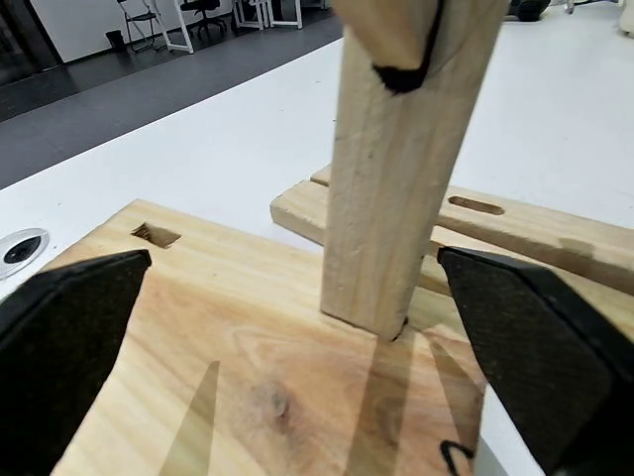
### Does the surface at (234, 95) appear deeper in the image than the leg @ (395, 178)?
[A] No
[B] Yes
B

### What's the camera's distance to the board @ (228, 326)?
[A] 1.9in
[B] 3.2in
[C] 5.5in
C

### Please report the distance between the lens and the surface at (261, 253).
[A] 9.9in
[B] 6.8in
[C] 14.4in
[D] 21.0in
B

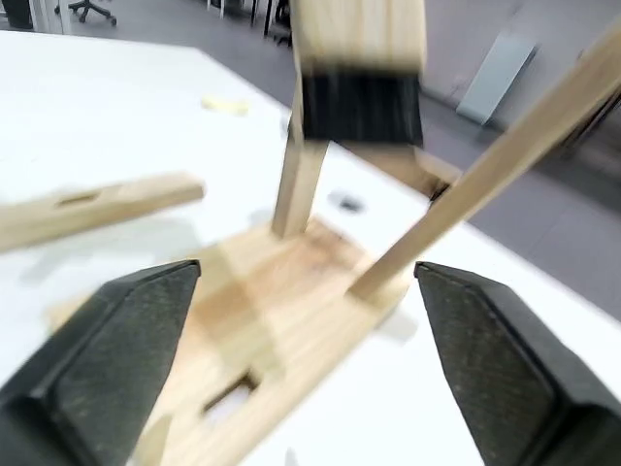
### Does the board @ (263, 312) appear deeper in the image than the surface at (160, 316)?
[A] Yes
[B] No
A

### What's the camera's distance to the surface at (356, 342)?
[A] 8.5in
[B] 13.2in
A

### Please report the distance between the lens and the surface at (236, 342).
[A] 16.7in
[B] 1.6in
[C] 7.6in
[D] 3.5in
C

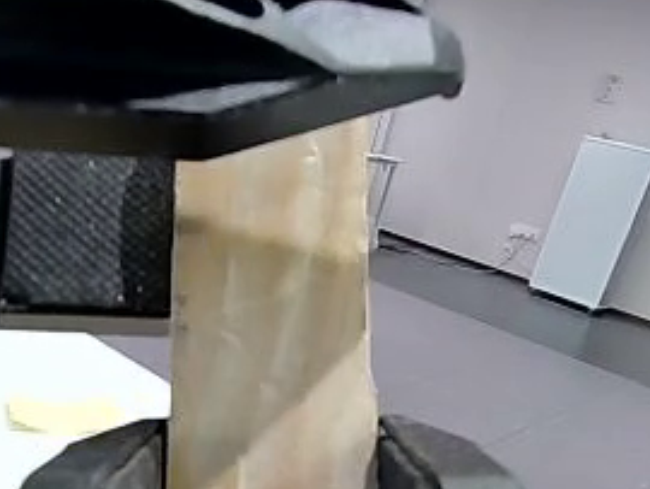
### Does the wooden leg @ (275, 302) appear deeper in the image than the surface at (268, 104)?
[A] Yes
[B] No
A

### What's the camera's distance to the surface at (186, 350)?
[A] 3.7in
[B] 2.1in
A

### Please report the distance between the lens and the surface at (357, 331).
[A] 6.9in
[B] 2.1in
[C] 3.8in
C

